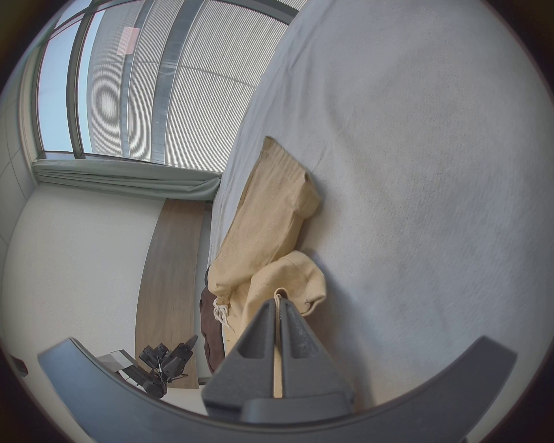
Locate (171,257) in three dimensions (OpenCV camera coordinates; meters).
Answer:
(-0.777, 0.260, 0.960)

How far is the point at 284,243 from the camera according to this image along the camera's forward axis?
132 mm

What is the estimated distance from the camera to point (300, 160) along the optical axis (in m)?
0.167

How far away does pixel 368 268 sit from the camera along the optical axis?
81 millimetres

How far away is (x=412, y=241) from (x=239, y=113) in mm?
1248

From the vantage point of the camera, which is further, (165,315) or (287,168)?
(165,315)

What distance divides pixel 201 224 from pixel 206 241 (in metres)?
0.175

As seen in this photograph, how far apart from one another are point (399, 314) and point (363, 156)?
0.339 feet

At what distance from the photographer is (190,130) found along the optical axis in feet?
3.037

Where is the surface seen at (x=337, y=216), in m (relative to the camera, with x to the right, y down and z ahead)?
(0.047, -0.005, 0.111)

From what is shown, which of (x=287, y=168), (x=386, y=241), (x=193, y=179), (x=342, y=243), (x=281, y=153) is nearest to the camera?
(x=386, y=241)

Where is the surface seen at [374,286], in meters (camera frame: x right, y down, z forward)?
(0.059, 0.039, 0.076)

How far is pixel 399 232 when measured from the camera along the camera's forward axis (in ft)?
0.222

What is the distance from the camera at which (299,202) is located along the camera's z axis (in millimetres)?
117

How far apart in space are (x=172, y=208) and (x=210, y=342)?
1.182m

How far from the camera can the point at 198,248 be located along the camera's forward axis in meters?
1.084

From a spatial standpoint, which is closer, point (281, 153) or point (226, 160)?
point (281, 153)

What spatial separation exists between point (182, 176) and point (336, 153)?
133.8cm

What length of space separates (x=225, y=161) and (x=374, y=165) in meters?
1.335

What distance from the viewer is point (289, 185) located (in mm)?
161

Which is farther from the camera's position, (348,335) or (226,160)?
(226,160)

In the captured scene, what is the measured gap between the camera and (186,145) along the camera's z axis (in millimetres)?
1004

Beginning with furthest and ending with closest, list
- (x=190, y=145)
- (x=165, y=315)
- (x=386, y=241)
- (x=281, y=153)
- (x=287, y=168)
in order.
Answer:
(x=190, y=145) > (x=165, y=315) > (x=281, y=153) > (x=287, y=168) > (x=386, y=241)
